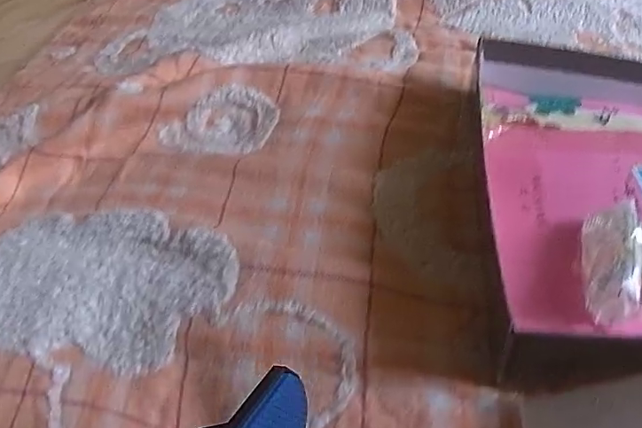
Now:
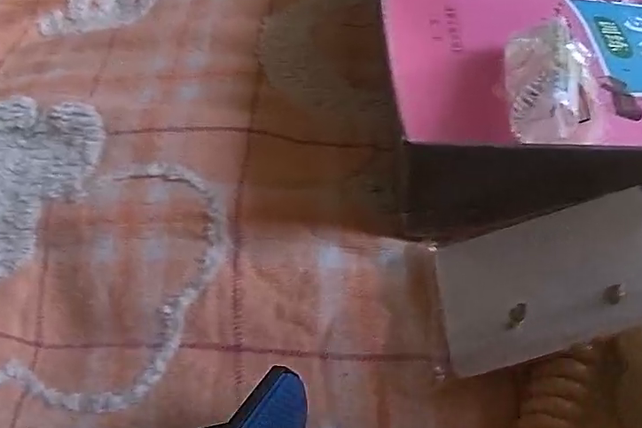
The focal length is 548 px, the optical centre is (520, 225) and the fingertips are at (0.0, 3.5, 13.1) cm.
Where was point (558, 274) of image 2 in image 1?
out of view
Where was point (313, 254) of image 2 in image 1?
[426, 397]
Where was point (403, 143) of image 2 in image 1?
[510, 331]
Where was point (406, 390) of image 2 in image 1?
out of view
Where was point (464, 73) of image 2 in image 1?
[547, 247]
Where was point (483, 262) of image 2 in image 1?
[559, 415]
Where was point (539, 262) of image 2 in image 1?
[601, 418]
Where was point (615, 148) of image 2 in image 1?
out of view
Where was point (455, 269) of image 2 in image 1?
[536, 418]
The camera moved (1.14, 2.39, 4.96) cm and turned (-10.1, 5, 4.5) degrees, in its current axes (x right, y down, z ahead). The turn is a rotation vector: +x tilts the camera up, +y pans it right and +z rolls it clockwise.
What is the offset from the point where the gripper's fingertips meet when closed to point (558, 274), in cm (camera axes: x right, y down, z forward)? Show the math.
Same point in image 1: out of view, so can't triangulate
Depth ≈ 14.4 cm
Right of the camera = (x − centre x) × depth / focal length = (558 − 520) × 14.4 / 548 = 1.0 cm
Down from the camera = (y − centre y) × depth / focal length = (274 − 225) × 14.4 / 548 = 1.3 cm
From the fingertips = (right, down, depth) − fingertips = (1.0, 1.3, 14.4) − (0.0, 3.5, 13.1) = (1.0, -2.2, 1.3) cm
Would closing now pinch that exact spot? no
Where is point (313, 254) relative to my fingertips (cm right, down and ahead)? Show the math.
Same point in image 1: (426, 397)
Lens distortion: too large to triangulate
Depth ≈ 15.3 cm
Right of the camera ≈ -6.1 cm
Down from the camera ≈ 0.8 cm
From the fingertips = (right, down, depth) − fingertips = (-6.1, 0.8, 15.3) − (0.0, 3.5, 13.1) = (-6.1, -2.7, 2.2) cm
Would closing now pinch that exact spot? no
